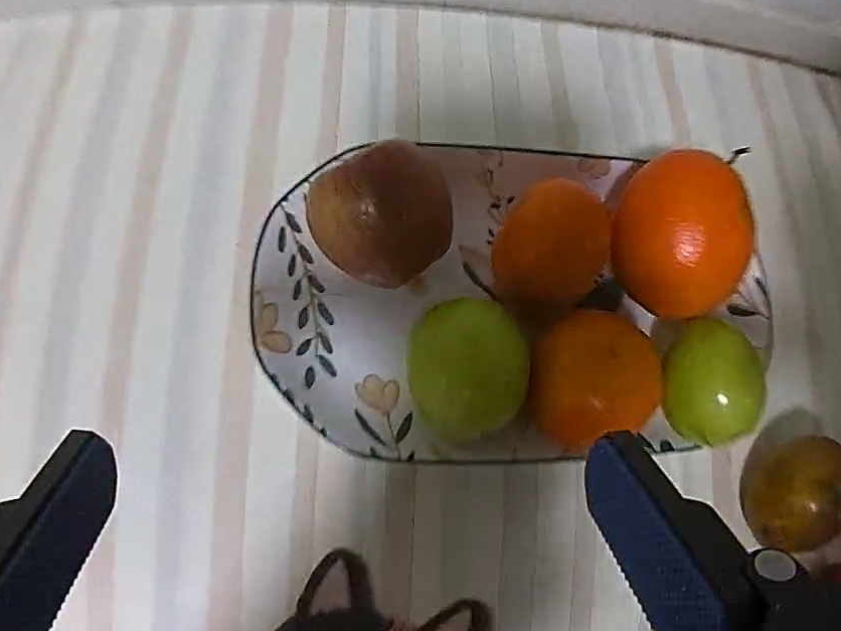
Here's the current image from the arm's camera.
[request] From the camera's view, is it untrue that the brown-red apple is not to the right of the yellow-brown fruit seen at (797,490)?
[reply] No
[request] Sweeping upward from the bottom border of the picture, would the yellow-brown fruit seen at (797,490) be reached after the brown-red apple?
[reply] No
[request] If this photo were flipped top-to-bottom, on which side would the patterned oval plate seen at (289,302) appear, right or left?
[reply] Left
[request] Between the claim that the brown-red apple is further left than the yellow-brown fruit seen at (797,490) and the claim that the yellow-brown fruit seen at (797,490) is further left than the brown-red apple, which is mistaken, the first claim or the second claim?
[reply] The second claim
